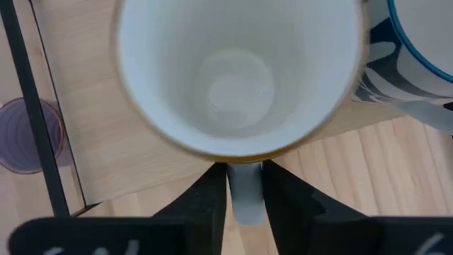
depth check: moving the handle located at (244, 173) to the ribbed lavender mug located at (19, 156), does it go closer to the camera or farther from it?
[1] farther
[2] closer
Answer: 1
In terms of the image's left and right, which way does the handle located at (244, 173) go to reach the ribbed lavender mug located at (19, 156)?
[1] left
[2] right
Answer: 1
